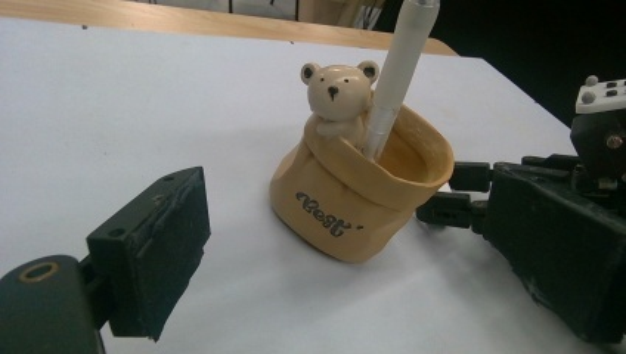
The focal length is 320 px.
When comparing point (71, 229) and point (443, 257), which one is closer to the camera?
point (71, 229)

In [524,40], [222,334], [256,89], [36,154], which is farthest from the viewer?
[524,40]

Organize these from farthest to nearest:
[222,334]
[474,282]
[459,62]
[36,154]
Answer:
[459,62]
[474,282]
[36,154]
[222,334]

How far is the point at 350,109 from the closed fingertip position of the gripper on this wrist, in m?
0.042

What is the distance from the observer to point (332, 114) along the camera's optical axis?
0.140m

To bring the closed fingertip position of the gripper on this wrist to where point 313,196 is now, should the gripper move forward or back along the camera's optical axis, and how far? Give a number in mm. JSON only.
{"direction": "forward", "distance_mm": 57}

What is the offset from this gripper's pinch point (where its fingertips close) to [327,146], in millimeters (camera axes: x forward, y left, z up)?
(40, 3, 16)

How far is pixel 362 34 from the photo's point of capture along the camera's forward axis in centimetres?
52.1

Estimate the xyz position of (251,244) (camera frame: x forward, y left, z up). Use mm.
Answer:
(185, 35, -39)

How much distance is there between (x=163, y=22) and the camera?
0.351 metres

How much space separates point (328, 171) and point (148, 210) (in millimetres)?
97

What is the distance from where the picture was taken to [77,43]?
9.94 inches

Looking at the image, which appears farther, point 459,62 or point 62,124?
point 459,62

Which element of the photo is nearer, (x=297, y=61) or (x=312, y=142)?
(x=312, y=142)

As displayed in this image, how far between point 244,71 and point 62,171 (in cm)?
17.5

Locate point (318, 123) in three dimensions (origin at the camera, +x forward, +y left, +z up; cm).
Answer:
(15.3, -0.3, 2.6)

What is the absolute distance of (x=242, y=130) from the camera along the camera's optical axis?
0.246 meters

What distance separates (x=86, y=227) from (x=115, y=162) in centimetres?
4.6

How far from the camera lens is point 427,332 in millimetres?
183

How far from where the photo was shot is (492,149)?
0.359 m

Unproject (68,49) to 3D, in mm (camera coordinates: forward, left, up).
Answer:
(244, 188, 98)

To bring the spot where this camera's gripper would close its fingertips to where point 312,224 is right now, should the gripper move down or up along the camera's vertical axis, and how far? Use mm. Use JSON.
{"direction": "down", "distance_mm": 25}

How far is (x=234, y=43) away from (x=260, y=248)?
236 mm

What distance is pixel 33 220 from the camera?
154 mm

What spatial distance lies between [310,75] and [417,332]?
0.152m

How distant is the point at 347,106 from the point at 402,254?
0.402 ft

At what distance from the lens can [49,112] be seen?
200 millimetres
